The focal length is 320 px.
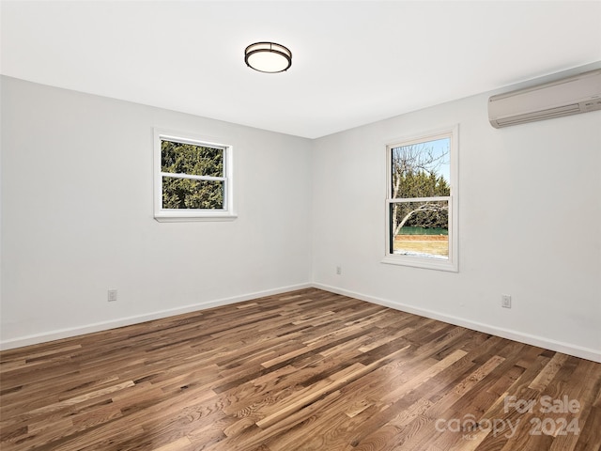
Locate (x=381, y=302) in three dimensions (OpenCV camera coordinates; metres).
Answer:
(1.10, 1.04, 4.38)

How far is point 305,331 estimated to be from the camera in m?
3.43

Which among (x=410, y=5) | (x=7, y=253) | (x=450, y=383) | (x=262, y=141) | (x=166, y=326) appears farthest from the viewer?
(x=262, y=141)

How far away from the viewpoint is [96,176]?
134 inches

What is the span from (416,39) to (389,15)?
0.39 metres

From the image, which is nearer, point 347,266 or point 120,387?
point 120,387

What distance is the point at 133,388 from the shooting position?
2.31 metres

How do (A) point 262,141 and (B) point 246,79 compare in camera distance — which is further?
(A) point 262,141

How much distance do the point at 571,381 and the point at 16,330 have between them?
15.3 ft

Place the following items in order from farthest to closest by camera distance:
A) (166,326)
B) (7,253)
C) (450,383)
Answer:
(166,326) > (7,253) > (450,383)

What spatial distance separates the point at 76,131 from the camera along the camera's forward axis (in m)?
3.28

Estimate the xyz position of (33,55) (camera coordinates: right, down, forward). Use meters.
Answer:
(-2.14, -1.36, 2.59)

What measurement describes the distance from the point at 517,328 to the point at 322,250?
2.86 meters

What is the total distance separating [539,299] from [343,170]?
9.58 ft

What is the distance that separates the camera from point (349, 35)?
2312mm

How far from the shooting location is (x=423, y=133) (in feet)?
12.8

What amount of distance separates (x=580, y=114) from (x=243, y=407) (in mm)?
3538

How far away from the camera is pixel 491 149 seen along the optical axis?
330 cm

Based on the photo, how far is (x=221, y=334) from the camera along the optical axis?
10.9 ft

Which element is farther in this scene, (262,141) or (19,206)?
(262,141)

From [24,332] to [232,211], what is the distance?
8.20 feet

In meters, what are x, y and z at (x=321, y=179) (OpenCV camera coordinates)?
(0.35, -0.75, 5.30)

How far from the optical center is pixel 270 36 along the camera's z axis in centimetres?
232
